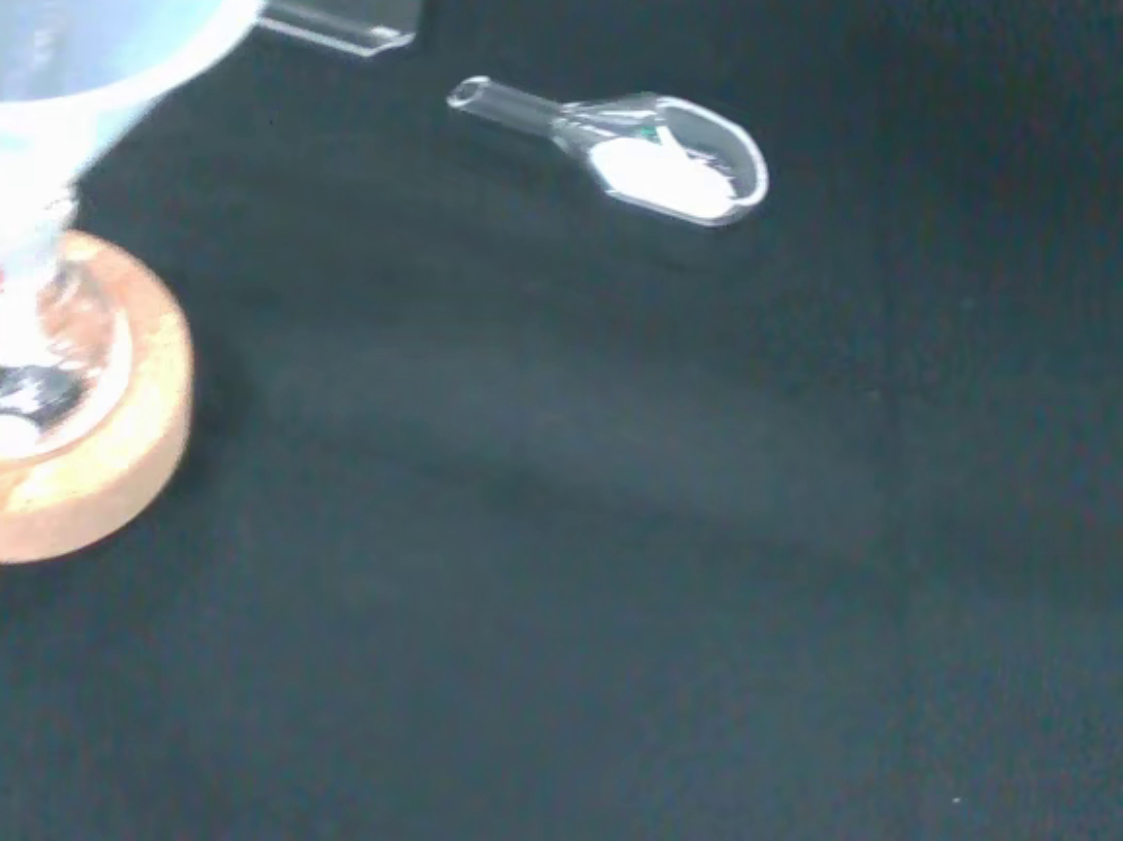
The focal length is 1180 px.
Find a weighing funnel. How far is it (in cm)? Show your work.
Location: (657, 154)
Endpoints: (455, 87), (767, 187)
Apparent size = √((767 - 455)² + (187 - 87)²) = 328 px
Actual size ≈ 11.1 cm
Depth = focal length · actual size / apparent size = 1180 · 11.1 / 328 = 39.9 cm
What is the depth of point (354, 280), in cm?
35.3
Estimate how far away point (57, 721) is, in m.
0.275
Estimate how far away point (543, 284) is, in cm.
36.9
